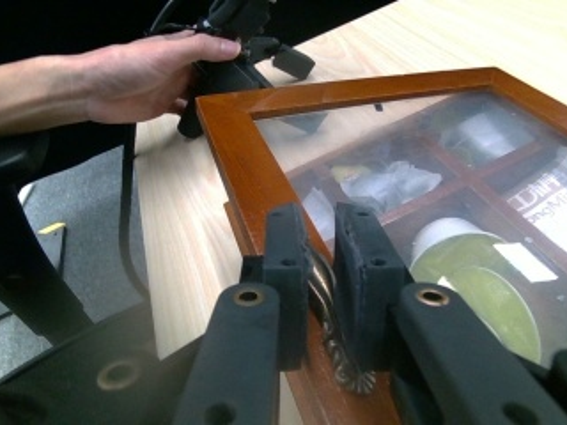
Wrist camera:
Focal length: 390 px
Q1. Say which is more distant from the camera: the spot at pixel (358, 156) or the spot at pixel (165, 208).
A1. The spot at pixel (165, 208) is further away.

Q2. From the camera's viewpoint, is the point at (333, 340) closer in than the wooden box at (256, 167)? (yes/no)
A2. Yes

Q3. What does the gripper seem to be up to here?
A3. It seems to be taking hold of the twisted metal handle on the box, perhaps to open it.

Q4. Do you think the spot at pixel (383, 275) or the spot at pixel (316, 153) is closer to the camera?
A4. Going with the spot at pixel (383, 275).

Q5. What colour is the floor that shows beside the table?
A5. The floor is grey.

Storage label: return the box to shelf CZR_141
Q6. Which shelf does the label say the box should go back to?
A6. The label says it should go back to shelf CZR_141.

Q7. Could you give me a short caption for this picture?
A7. A black gripper reaches a wooden-framed box with a clear top while a person's hand holds some black equipment nearby.

